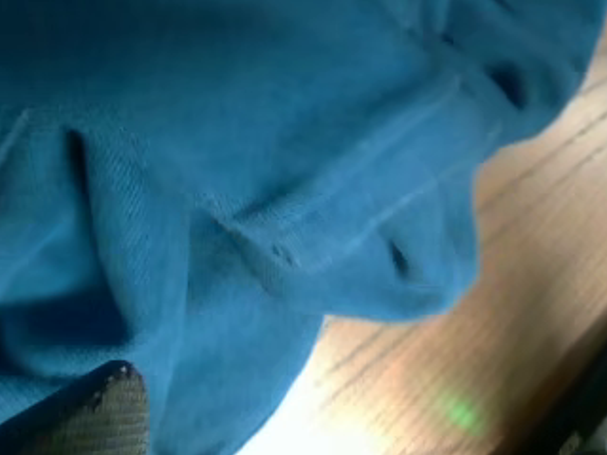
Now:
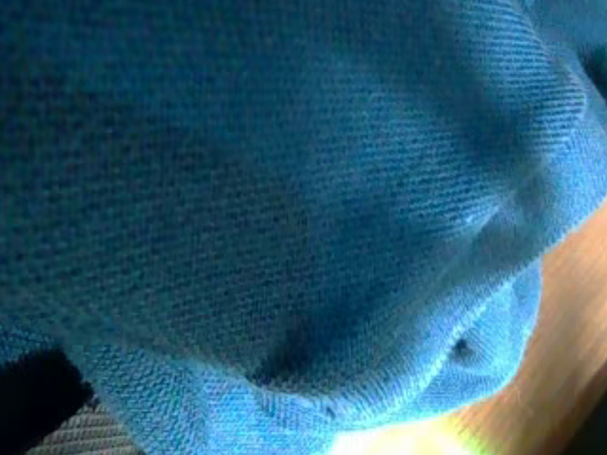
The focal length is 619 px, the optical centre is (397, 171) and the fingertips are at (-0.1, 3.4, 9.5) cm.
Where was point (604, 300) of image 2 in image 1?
[571, 278]
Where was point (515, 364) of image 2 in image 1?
[458, 291]
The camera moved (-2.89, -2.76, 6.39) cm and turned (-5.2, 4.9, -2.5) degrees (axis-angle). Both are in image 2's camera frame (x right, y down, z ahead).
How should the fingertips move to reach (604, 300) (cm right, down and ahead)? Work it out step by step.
Same point in image 1: (571, 278)
Lens distortion: small
Without the rotation = (571, 278) rotated by (5.2, -4.9, 2.5) degrees = (510, 225)
Disparity in x = 510 − 604 = -94 px
Pixels from centre = 510 − 397 = 113 px
Depth = (focal length × move right − pixels from centre × move ahead) ÷ disparity = (619 × (-2.89) − 113 × 6.39) ÷ (-94) = (-1788.91 − 722.07) ÷ (-94) = -2510.98 ÷ (-94) = 26.7 cm
Right of the camera = (x − centre x) × depth ÷ focal length = (604 − 397) × 26.7 ÷ 619 = 8.9 cm
Down from the camera = (y − centre y) × depth ÷ focal length = (300 − 171) × 26.7 ÷ 619 = 5.6 cm
Offset = (right, down, depth) − fingertips = (8.9, 5.6, 26.7) − (-0.1, 3.4, 9.5) = (9.0, 2.2, 17.2) cm
Between the fingers? no
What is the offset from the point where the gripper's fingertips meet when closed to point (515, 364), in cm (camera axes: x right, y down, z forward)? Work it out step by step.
Same point in image 1: (458, 291)
Lens distortion: small
Without the rotation = (458, 291) rotated by (5.2, -4.9, 2.5) degrees = (400, 234)
Disparity in y = 234 − 364 = -130 px
Pixels from centre = 234 − 171 = 63 px
Depth = (focal length × move down − pixels from centre × move ahead) ÷ disparity = (619 × (-2.76) − 63 × 6.39) ÷ (-130) = (-1708.44 − 402.57) ÷ (-130) = -2111.01 ÷ (-130) = 16.2 cm
Right of the camera = (x − centre x) × depth ÷ focal length = (515 − 397) × 16.2 ÷ 619 = 3.1 cm
Down from the camera = (y − centre y) × depth ÷ focal length = (364 − 171) × 16.2 ÷ 619 = 5.1 cm
Offset = (right, down, depth) − fingertips = (3.1, 5.1, 16.2) − (-0.1, 3.4, 9.5) = (3.2, 1.7, 6.7) cm
Between the fingers? no
